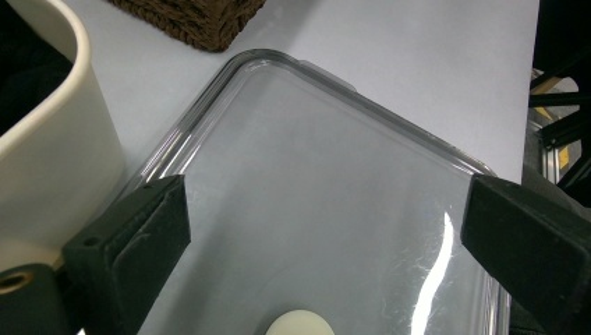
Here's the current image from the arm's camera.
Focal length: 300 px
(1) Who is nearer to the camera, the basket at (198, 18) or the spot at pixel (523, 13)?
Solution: basket at (198, 18)
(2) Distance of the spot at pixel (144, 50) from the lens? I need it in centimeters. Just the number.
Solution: 17.4
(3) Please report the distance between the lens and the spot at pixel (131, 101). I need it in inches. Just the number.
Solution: 6.3
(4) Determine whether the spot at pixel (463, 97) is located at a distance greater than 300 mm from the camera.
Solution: No.
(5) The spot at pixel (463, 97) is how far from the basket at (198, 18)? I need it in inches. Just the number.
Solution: 7.8
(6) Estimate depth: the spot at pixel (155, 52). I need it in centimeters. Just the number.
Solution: 17.6
